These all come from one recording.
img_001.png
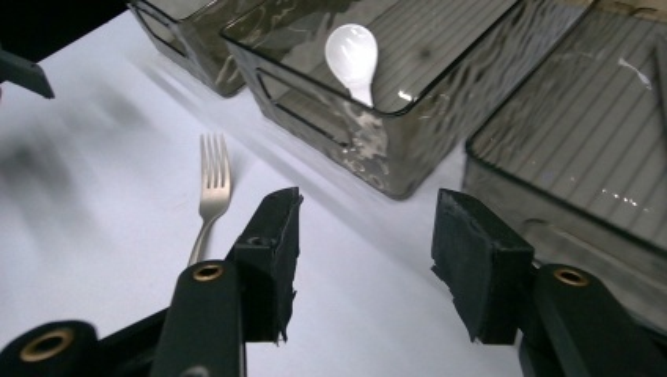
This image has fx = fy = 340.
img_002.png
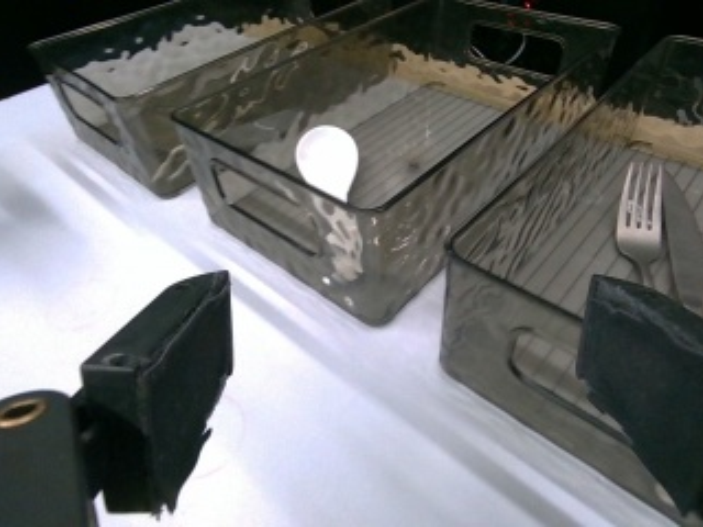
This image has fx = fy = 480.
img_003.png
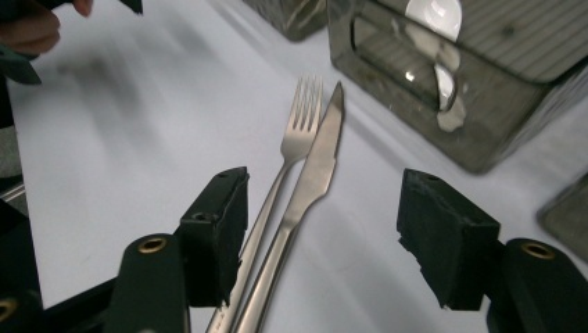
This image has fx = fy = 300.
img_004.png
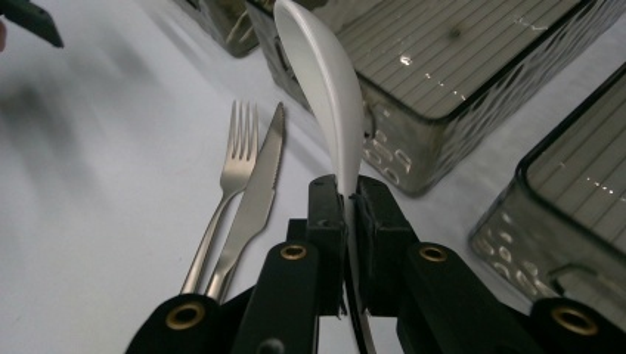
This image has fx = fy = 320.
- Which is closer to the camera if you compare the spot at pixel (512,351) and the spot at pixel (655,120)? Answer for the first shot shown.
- The spot at pixel (512,351)
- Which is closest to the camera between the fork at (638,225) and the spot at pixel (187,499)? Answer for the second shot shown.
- The spot at pixel (187,499)
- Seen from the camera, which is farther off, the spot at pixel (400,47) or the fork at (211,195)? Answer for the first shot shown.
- The spot at pixel (400,47)
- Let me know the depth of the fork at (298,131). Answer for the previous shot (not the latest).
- ~22.6 cm
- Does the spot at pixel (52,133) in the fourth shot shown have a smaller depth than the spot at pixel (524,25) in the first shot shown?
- Nope
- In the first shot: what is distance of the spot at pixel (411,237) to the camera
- ~20.1 cm
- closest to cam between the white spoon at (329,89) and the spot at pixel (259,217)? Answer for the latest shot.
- The white spoon at (329,89)
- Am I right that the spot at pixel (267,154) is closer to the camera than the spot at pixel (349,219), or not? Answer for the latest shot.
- Nope
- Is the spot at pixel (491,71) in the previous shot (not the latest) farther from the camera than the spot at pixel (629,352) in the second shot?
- Yep
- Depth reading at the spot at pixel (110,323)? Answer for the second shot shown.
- ~26.3 cm
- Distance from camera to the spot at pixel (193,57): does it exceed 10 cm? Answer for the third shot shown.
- Yep
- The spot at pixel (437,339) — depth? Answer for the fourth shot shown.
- ~5.2 cm
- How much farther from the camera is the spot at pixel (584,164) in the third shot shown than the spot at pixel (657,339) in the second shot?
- 10.4 cm
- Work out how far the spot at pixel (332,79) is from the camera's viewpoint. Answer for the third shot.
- ~24.9 cm
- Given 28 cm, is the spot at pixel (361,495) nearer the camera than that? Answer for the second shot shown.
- Yep
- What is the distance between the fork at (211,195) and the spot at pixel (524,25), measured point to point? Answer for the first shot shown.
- ~23.4 cm
